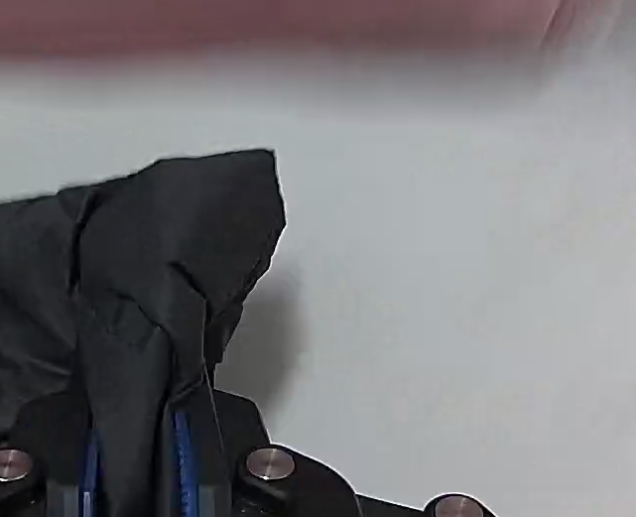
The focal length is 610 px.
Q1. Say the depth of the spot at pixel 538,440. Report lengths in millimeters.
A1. ~216mm

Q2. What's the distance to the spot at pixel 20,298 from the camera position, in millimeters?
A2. ~144mm

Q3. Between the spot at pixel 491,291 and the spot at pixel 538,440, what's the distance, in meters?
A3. ~0.065m

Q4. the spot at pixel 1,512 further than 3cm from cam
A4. yes

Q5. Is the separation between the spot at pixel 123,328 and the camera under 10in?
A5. yes

